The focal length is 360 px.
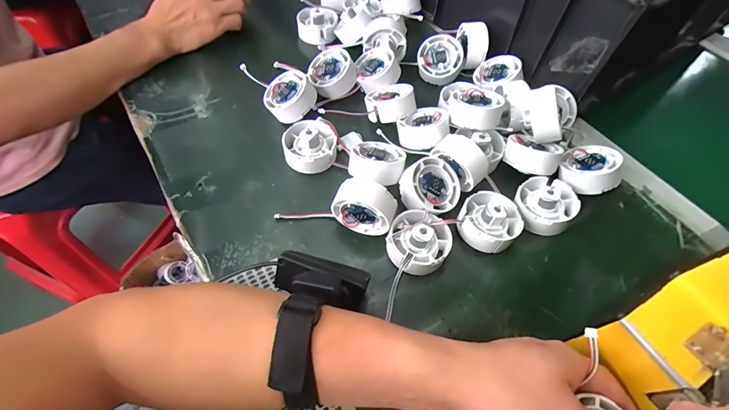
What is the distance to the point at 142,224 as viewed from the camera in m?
1.267

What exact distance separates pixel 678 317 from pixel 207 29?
1.751 feet

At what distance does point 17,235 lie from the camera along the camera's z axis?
71.3 cm

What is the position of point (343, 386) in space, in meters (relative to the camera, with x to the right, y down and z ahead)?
(-0.012, 0.109, 0.217)

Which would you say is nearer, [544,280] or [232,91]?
[544,280]

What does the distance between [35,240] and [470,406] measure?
91.4cm

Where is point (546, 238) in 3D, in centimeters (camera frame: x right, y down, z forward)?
(17.1, 3.2, 33.9)

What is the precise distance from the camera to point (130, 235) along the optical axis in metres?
1.295

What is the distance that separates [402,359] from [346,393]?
0.153 feet

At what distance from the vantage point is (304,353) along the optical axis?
211 millimetres

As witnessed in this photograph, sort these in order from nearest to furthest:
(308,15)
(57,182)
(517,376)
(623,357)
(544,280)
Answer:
1. (517,376)
2. (623,357)
3. (544,280)
4. (308,15)
5. (57,182)

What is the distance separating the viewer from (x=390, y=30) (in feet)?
1.434

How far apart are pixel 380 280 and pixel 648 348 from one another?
0.187 m

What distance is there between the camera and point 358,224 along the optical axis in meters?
0.335

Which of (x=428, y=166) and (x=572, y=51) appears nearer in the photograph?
(x=428, y=166)

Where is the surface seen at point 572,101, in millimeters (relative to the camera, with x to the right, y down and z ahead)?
(227, -113, 394)

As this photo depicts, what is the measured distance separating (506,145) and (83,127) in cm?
74.0

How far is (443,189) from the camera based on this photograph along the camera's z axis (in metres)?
0.340

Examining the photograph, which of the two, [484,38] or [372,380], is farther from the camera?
[484,38]

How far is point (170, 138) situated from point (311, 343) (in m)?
0.298

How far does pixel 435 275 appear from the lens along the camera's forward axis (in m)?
0.320

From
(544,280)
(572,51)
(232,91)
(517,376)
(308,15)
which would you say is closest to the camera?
(517,376)

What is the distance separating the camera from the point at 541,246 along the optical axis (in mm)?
334
